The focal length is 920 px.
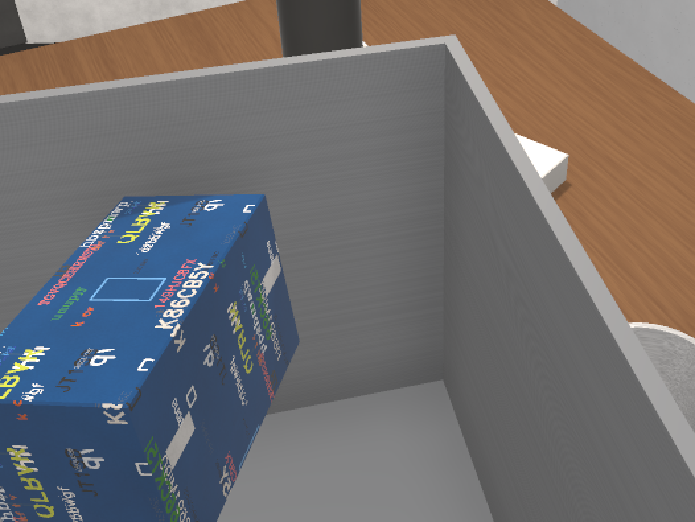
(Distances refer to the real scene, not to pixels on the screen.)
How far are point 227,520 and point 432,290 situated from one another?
0.157m

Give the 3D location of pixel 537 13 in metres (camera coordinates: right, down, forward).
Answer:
(0.184, -0.240, 0.881)

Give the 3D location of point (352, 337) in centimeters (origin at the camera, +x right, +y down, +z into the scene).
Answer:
(0.3, 4.1, 49.9)

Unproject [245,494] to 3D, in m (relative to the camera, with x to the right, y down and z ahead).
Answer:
(-0.053, 0.121, 0.486)

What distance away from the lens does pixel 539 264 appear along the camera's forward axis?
12.40 inches

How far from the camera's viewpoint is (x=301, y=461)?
1.638 ft

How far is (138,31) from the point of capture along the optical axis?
89.6 cm

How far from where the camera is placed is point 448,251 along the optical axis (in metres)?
0.459

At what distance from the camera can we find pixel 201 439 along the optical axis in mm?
325

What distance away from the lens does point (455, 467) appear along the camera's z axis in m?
0.489

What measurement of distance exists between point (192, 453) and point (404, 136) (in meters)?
0.178

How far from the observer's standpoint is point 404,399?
0.526 meters

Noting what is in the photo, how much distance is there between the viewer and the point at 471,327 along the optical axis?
438 millimetres

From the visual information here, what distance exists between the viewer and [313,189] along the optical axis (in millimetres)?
430
